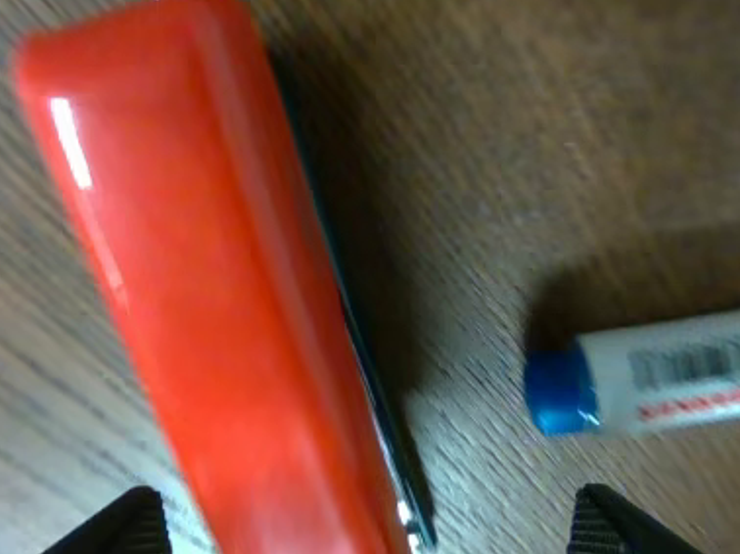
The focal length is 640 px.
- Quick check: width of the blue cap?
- 1.0 cm.
